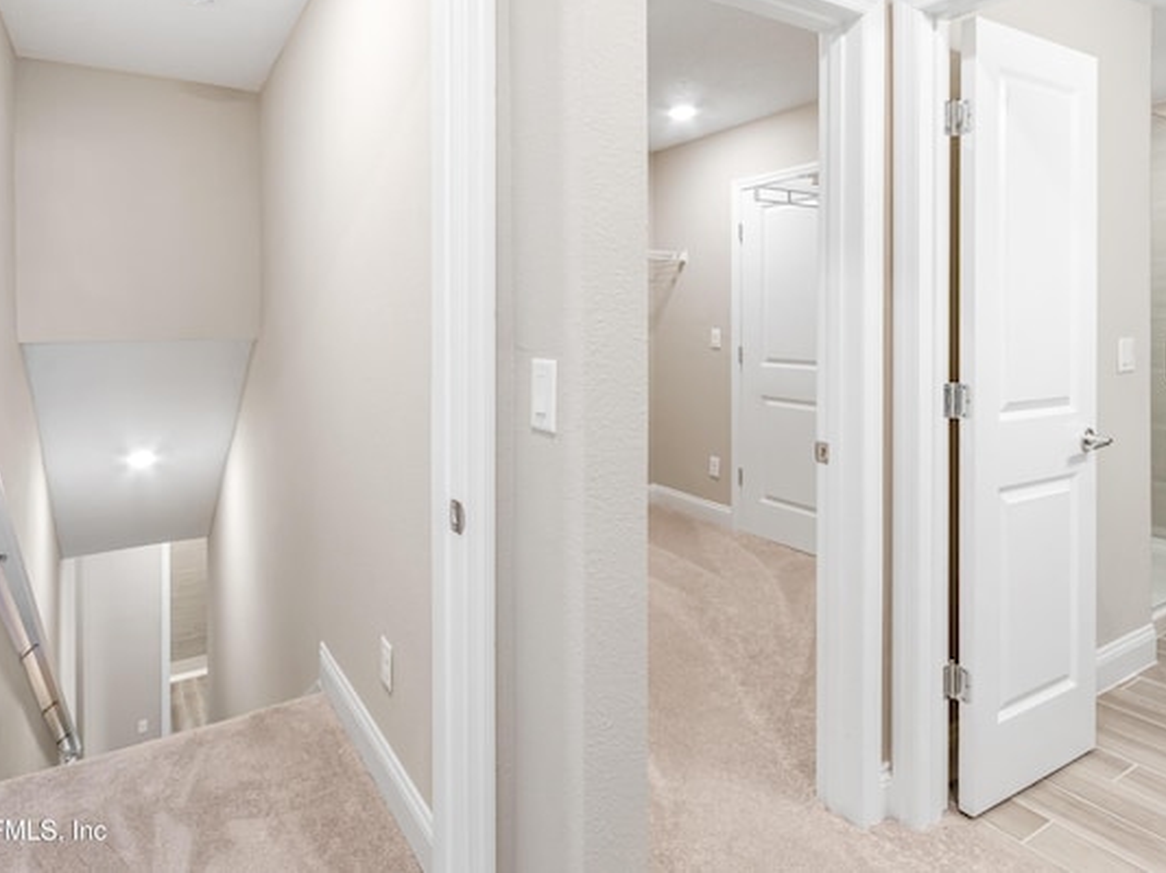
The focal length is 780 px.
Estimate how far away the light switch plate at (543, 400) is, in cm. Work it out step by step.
Opposite edges: (543, 357), (543, 433)
Actual size ~ 12.6 cm
Size in the image = 433 - 357 = 76 px
Depth = focal length * actual size / size in the image = 780 * 12.6 / 76 = 129.3 cm
